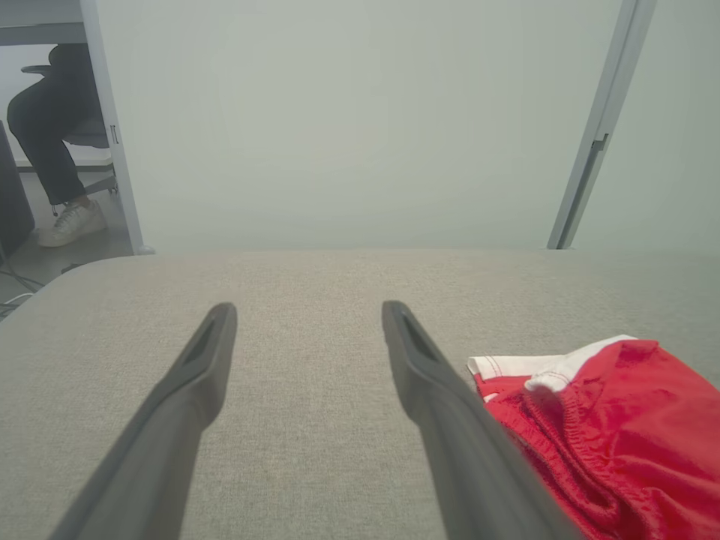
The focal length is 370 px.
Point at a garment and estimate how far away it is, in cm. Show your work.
Position in the image: (56, 103)
Opposite edges: (14, 133), (90, 118)
Apparent span = sqrt((90 - 14)^2 + (133 - 118)^2) = 77 px
Actual span ≈ 28.3 cm
Depth = focal length * actual span / apparent span = 370 * 28.3 / 77 = 136.0 cm
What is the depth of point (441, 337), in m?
0.336
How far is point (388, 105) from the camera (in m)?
0.724
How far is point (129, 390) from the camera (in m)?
0.282
